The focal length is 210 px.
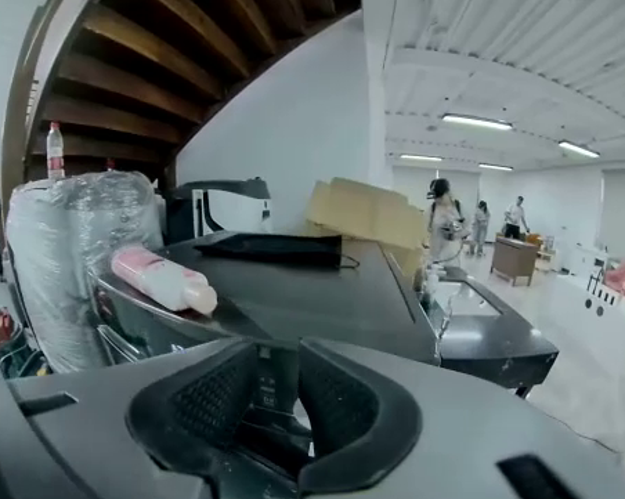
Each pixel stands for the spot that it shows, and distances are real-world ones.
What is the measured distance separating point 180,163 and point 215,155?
40.2 centimetres

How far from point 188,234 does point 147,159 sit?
0.920 m

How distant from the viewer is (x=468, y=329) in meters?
0.706

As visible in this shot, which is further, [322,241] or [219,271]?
[322,241]

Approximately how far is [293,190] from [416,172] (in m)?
5.424

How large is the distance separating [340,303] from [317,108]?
1.563 m

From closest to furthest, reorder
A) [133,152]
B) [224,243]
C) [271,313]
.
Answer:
[271,313], [224,243], [133,152]

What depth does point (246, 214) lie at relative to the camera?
3.865 feet

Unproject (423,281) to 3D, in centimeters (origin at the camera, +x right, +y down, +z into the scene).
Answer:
(49.7, 14.5, 89.1)

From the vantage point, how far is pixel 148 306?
0.680 feet

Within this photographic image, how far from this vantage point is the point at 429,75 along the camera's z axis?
1.925m

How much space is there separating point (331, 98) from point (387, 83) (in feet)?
5.633

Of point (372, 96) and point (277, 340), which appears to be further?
point (372, 96)

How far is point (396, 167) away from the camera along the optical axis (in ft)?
18.454

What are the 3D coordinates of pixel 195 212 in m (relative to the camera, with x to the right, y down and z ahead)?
(-0.700, -0.220, 1.118)

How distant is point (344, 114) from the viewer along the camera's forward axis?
1358mm

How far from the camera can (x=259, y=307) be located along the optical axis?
0.719ft

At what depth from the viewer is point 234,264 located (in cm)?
40.3

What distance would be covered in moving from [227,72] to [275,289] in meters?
1.677

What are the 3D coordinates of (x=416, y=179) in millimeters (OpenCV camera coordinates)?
(3073, -1993, 5636)

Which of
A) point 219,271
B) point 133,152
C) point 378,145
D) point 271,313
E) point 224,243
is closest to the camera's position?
point 271,313

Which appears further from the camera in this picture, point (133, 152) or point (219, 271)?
point (133, 152)

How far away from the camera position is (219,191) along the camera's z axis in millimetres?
1086
